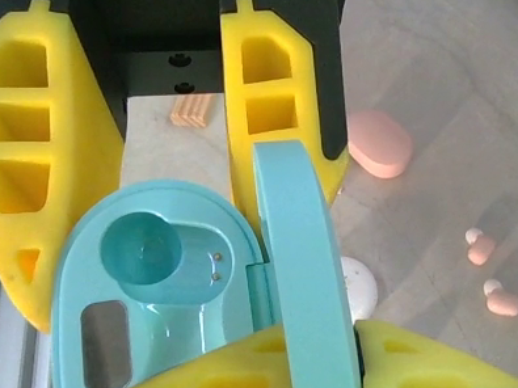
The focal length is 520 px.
In which direction, leftward or rightward from the camera, would a sideways sweep of the light-blue lid bring it into contact with the tan wooden block at x=189, y=112?

Leftward.

If this photo were mirrored by mistake, on which side of the light-blue lid would the tan wooden block at x=189, y=112 appear, left or right?

Right.

First claim: the light-blue lid is not nearer the camera than the tan wooden block at x=189, y=112. Second claim: the tan wooden block at x=189, y=112 is not nearer the camera than the light-blue lid. Which is accurate, the first claim or the second claim?

The second claim.

